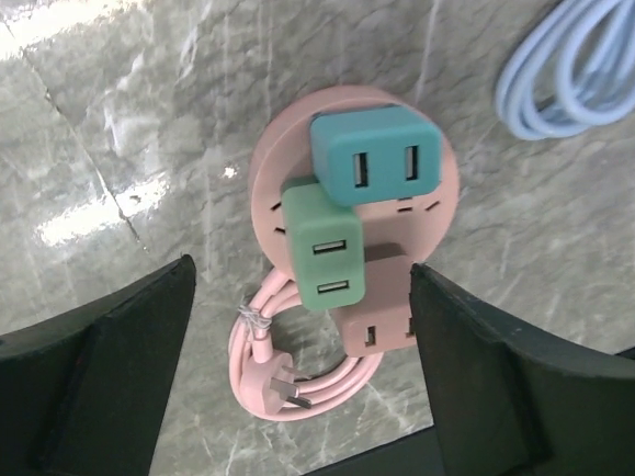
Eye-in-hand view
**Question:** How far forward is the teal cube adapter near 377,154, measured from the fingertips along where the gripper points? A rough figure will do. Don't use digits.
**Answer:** Three centimetres.

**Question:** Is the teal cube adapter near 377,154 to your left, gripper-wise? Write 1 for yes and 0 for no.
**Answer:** 0

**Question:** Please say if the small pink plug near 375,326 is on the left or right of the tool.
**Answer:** Right.

